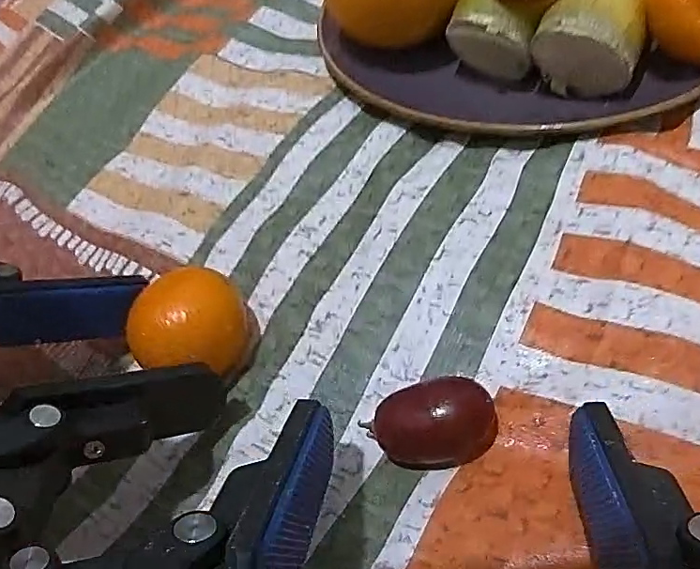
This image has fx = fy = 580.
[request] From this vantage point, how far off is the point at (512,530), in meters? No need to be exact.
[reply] 0.11m
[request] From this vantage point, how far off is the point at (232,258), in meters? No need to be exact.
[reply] 0.18m
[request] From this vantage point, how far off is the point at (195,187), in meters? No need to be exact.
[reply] 0.21m
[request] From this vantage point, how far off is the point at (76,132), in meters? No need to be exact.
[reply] 0.26m
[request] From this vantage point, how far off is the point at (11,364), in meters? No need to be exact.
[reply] 0.18m
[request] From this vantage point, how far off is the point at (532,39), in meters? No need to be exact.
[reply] 0.18m
